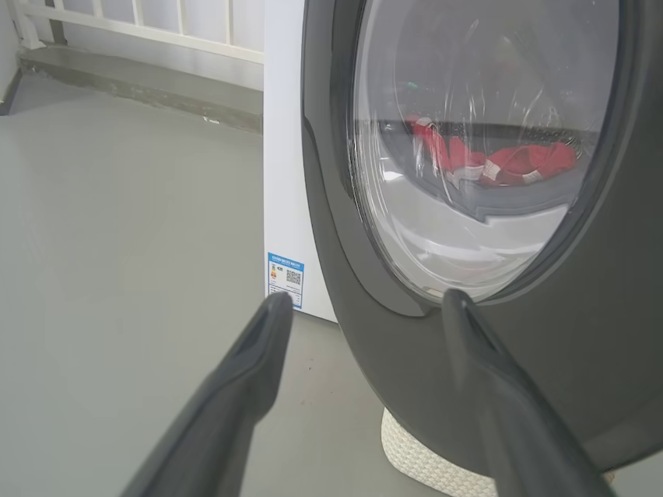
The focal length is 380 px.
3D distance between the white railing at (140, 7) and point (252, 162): 0.66 m
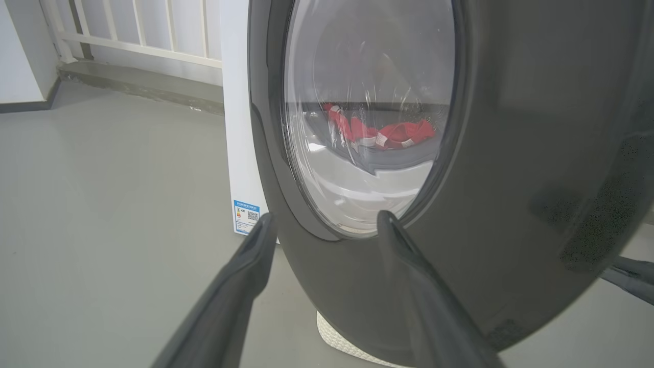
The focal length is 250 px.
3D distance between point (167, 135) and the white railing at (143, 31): 0.57 m
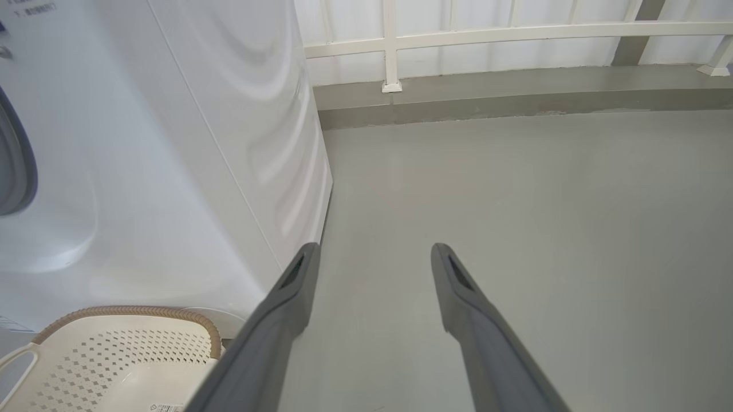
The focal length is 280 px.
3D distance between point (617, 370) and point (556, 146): 0.66 m
